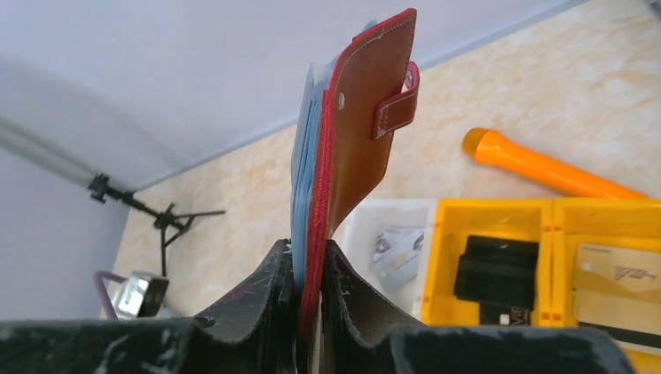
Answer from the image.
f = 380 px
Q: Please tell me the depth of pixel 516,266 as seen from the camera.
A: Roughly 18.1 inches from the viewpoint.
Q: Along the viewing direction, how far away is pixel 378,59?
A: Roughly 6.4 inches.
Q: Could you tell me how far apart pixel 378,59 and pixel 37,186 really are?
A: ~38.4 inches
Q: Is the gap between the camera and pixel 330,108 smaller than 1.9 inches?
A: No.
Q: Straight-line distance, pixel 66,70 to pixel 462,287?
A: That's roughly 31.1 inches.
Q: What's the z-distance of pixel 37,186 from the camera?
A: Roughly 33.4 inches.
